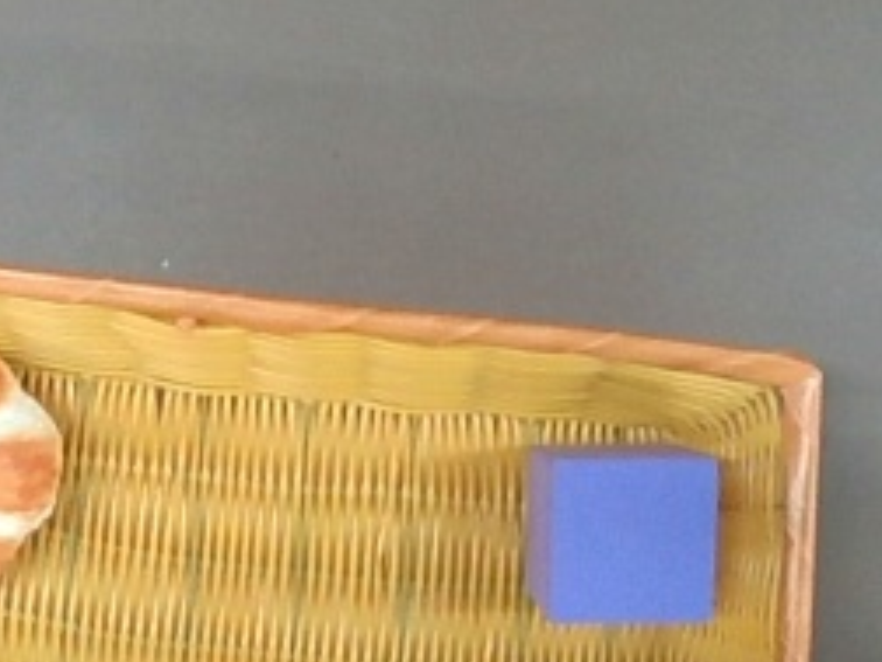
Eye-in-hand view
(1) When the basket located at 264,614 is moved to the purple cube located at 624,516, does it go right or left in the photo? Answer in JSON.
Solution: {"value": "right"}
(2) Is the 3 centimeters finger gap too small to fit the purple cube located at 624,516? Answer in JSON.
Solution: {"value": true}
